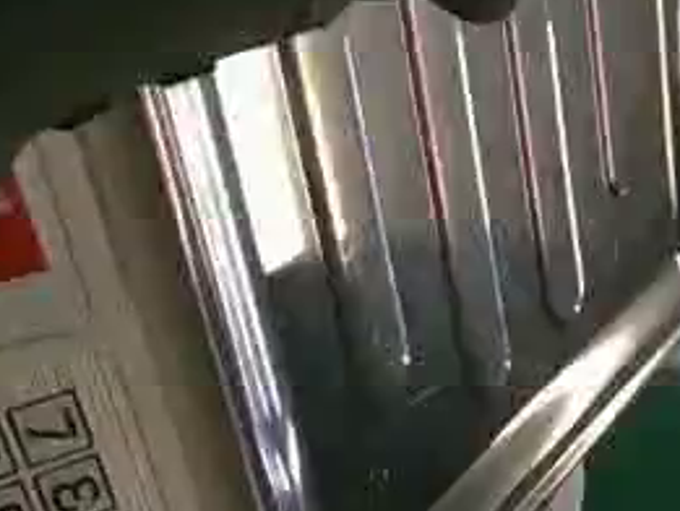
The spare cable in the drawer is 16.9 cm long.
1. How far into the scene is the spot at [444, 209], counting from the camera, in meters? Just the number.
0.330
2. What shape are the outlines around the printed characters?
Square boxes
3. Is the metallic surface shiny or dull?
Shiny
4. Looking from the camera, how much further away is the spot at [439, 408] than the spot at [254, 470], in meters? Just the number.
0.069
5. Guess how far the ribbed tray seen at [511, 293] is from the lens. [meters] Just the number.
0.365
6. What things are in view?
A shiny ridged metallic object, a printed pale surface with a red patch, a dark object at the top, a green surface
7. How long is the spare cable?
16.9 cm
